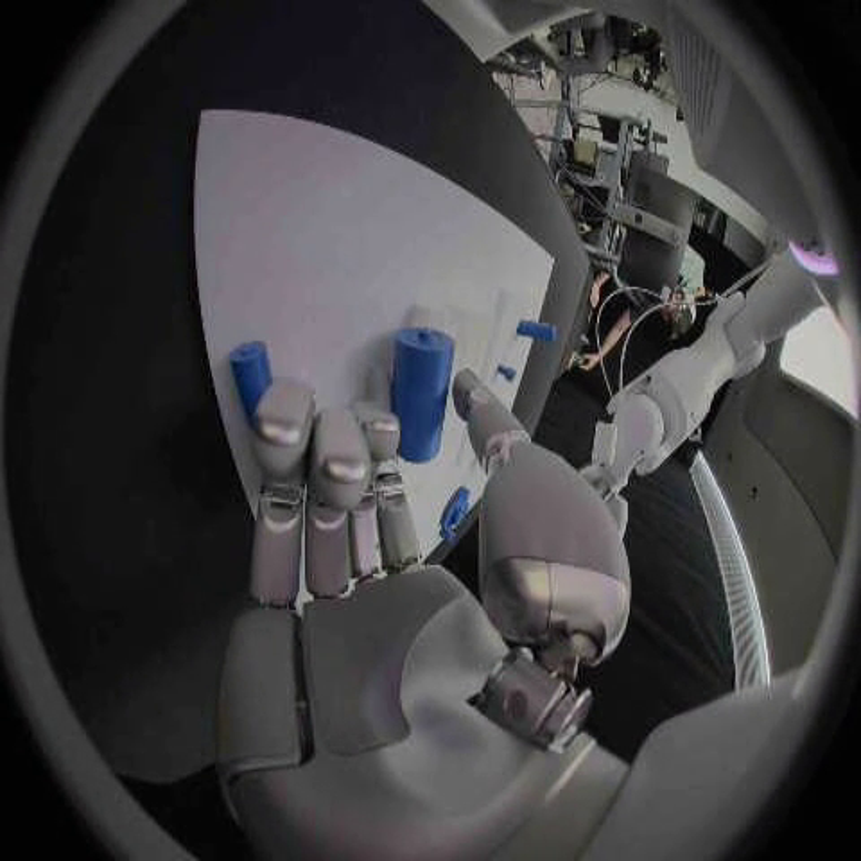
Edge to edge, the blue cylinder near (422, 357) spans 3.2 cm.
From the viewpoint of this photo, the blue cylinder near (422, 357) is 12.7 cm away.
